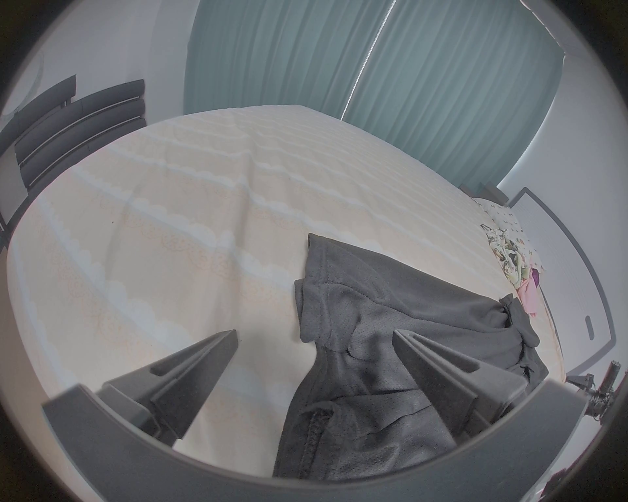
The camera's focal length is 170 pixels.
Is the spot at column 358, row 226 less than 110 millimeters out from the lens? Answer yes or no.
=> No
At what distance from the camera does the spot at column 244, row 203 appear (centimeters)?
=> 16.3 centimeters
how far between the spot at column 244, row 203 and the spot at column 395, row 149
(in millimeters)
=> 1031 millimeters
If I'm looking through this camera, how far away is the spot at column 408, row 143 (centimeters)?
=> 120.3 centimeters
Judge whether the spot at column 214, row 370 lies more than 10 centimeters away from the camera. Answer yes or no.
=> No
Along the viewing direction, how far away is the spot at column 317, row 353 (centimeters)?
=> 10.1 centimeters
